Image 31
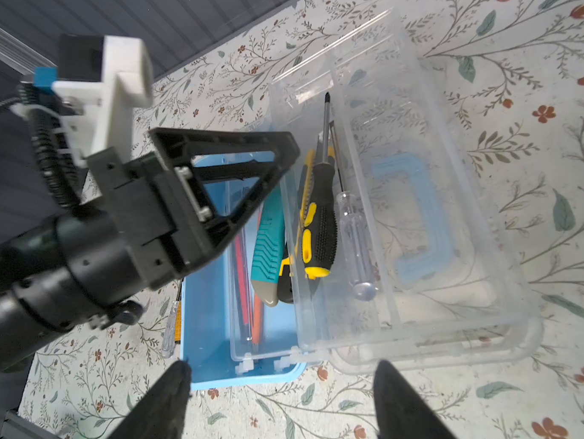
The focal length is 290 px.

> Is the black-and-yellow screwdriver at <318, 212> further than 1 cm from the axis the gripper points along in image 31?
yes
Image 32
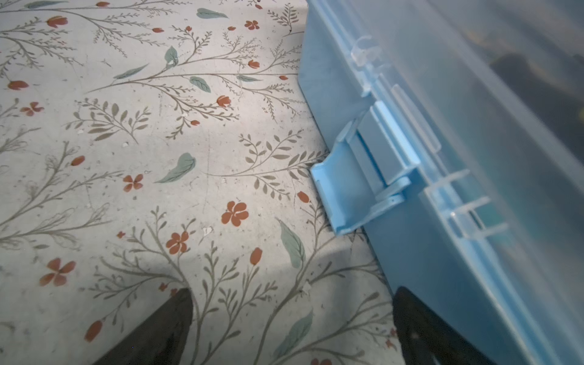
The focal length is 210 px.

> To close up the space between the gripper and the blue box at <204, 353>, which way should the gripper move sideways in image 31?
left
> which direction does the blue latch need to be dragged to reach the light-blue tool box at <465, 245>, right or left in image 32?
right
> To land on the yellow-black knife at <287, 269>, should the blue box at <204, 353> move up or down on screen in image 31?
up
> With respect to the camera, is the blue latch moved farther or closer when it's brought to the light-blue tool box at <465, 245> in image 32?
closer
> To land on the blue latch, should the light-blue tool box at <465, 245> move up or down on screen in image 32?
up
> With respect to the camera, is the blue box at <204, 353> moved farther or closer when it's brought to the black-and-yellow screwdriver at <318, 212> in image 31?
closer
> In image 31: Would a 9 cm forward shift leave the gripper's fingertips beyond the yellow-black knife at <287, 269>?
no
